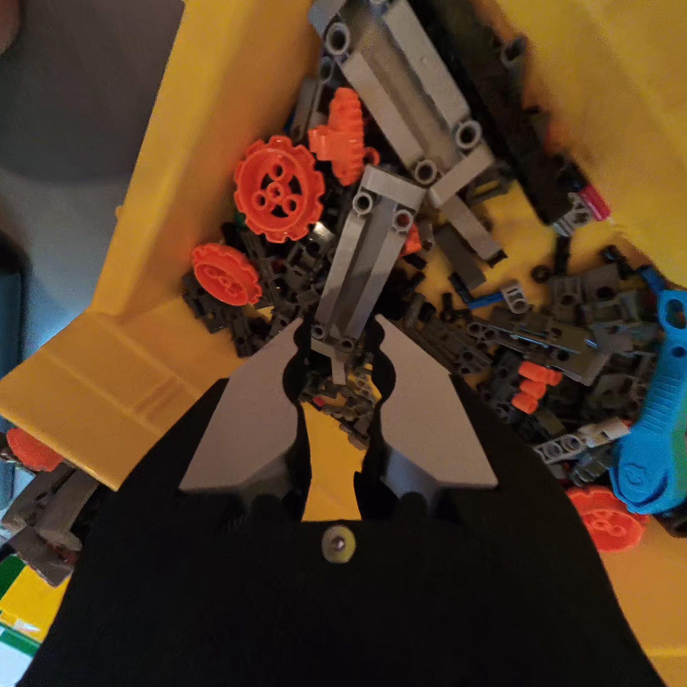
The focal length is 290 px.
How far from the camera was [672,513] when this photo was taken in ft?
0.406

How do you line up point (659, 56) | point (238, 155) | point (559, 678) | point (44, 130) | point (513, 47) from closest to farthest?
point (559, 678)
point (659, 56)
point (513, 47)
point (238, 155)
point (44, 130)

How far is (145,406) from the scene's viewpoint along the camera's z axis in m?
0.141

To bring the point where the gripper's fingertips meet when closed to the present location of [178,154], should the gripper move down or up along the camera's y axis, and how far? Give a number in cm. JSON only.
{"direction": "up", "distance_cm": 5.1}

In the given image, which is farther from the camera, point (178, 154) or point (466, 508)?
point (178, 154)

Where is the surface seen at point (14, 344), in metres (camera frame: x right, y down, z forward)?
(-0.293, 0.001, 0.257)

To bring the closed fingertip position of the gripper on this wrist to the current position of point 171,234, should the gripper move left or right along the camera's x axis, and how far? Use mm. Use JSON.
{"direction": "left", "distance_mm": 74}

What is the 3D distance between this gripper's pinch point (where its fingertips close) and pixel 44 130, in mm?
193

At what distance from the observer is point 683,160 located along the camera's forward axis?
6.9 centimetres

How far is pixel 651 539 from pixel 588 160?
0.594ft

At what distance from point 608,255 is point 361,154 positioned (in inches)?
4.26

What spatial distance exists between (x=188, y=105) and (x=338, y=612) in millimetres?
132

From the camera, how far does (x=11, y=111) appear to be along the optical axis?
6.21 inches

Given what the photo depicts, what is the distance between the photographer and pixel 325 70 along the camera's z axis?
10.5 centimetres

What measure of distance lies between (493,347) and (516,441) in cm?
9.0

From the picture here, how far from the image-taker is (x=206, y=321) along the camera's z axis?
18.0 cm

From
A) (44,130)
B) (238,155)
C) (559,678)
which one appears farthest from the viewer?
(44,130)

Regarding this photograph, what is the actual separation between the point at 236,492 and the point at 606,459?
167 millimetres

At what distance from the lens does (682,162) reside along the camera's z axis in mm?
70

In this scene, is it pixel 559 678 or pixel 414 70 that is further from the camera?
pixel 414 70

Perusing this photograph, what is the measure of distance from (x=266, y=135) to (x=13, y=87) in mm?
151

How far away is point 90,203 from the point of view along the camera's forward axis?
175mm

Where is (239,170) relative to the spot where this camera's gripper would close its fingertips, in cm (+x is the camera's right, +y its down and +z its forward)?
(-4.3, -6.0, -3.1)

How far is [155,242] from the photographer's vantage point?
0.122 m

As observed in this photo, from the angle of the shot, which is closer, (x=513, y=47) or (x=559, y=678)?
(x=559, y=678)

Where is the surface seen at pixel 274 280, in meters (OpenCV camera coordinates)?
(-0.035, -0.032, 0.147)

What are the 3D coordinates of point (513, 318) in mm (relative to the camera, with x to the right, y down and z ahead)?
(81, -12, 137)
